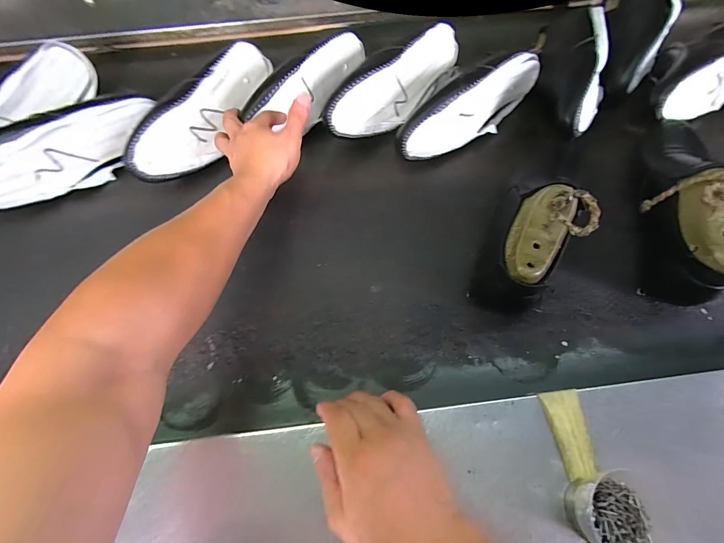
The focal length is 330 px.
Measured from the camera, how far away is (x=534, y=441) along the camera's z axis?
0.973ft

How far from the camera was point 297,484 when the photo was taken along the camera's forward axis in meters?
0.29

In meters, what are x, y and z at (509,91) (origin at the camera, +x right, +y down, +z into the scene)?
(0.227, -0.276, 0.507)

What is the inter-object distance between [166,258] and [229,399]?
0.583 feet

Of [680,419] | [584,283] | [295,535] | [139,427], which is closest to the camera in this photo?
[139,427]

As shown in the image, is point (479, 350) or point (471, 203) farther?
point (471, 203)

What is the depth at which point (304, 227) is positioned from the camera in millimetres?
449

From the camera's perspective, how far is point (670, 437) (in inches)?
11.79

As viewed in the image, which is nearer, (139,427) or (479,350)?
(139,427)

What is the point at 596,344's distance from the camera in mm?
372

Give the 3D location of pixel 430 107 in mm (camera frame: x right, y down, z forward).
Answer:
(90, -215, 432)

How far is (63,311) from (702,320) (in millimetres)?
610

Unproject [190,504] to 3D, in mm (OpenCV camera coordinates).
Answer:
(-148, 200, 284)

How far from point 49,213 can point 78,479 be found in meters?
0.47

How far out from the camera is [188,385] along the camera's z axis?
0.36 meters

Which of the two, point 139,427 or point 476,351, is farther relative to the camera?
point 476,351

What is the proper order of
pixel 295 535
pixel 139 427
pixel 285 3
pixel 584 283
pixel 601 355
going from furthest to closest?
pixel 285 3, pixel 584 283, pixel 601 355, pixel 295 535, pixel 139 427

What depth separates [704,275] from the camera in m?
0.34

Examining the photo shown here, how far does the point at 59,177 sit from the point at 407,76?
50.7 cm

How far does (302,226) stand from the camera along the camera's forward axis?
0.45 m

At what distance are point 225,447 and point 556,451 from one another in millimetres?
297

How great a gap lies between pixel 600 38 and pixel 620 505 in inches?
23.10

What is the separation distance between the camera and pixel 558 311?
38.7 centimetres
